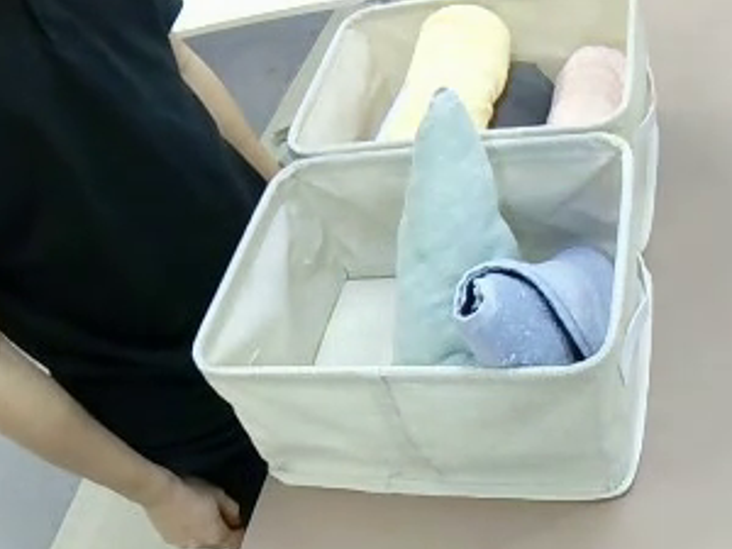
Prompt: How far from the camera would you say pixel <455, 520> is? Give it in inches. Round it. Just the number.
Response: 23

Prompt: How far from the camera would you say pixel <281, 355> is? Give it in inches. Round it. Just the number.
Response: 27

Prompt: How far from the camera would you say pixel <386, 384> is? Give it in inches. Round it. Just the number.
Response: 21

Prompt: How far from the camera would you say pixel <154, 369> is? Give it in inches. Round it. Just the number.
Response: 32

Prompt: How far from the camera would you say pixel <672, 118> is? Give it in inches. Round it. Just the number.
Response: 32

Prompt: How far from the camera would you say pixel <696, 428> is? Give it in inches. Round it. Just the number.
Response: 23

